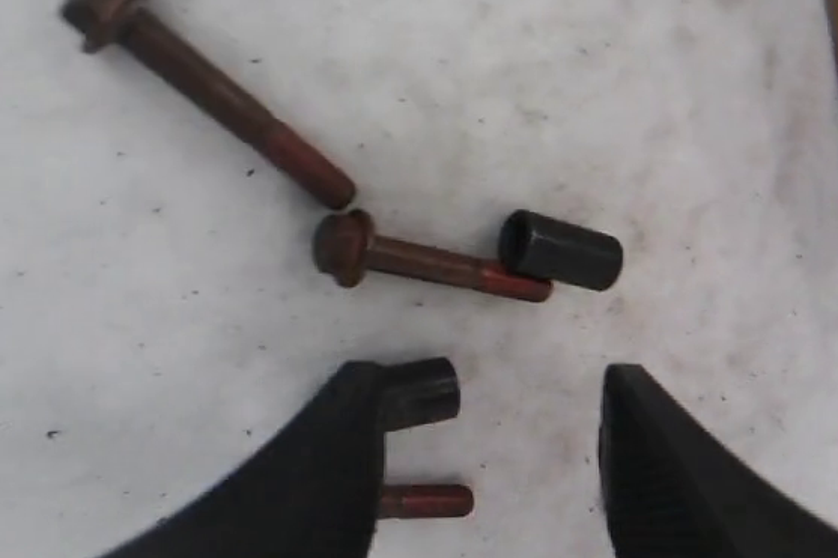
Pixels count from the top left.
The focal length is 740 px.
Of the longer bolt at [203, 89] and the rusty bolt at [423, 259], nearest the camera position is the longer bolt.
In reality, the black sleeve is 0.017 meters wide.
At its longest, the black sleeve measures roughly 0.037 meters.
From the lens, the short bolt at [425, 498] is about 0.228 meters away.
The picture puts the black sleeve at a depth of 0.210 meters.
